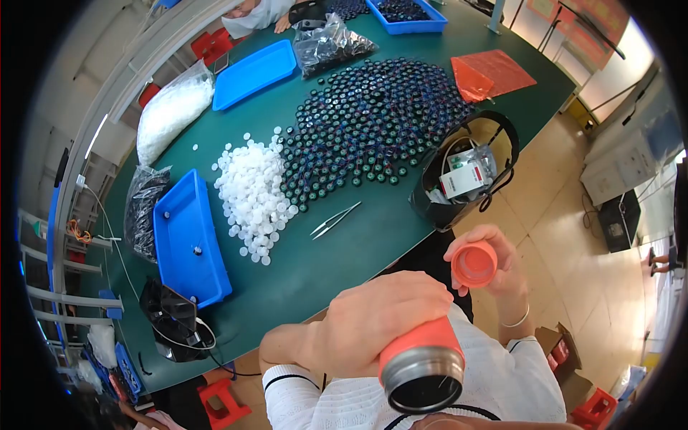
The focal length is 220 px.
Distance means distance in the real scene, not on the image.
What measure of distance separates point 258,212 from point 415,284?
0.405m

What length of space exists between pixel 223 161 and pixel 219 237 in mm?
219

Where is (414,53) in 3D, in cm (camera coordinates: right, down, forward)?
(18.1, -49.5, 53.8)

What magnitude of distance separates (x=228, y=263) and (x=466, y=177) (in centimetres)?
53.4

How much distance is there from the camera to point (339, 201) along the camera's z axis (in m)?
0.467

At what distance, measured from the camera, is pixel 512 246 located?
0.210 metres

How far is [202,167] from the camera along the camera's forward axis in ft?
1.806

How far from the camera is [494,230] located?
0.205 meters

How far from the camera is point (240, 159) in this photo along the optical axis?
1.654 feet

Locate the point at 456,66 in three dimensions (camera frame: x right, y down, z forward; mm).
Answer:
(291, -425, 490)

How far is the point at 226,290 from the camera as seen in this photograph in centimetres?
41.0

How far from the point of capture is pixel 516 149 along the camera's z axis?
0.935 feet

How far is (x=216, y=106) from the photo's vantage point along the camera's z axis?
1.897ft

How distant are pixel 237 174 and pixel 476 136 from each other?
55.1 cm

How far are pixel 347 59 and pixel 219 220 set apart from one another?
590mm

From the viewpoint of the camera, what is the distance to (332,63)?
21.77 inches

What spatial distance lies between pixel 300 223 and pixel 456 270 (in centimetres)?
34.0

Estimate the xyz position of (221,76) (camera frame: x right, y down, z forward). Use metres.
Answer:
(-0.555, -0.555, 0.644)
